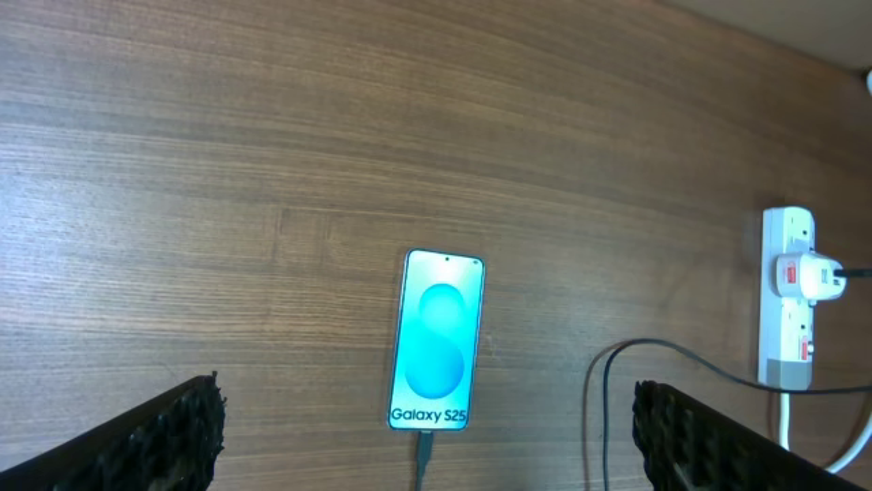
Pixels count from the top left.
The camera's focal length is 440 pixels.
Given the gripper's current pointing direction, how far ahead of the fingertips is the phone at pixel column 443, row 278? About 0.251 metres.
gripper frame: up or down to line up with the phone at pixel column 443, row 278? Down.
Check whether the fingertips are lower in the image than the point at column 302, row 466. No.
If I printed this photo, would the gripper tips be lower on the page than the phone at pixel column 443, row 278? Yes.
